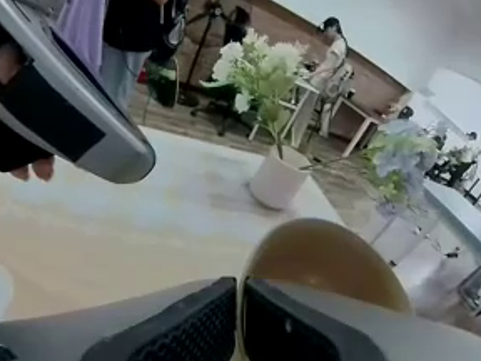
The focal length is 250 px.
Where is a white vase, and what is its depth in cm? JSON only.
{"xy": [279, 177], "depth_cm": 40.9}
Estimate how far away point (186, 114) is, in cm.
250.4
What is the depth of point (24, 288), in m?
0.166
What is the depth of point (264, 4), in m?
2.577
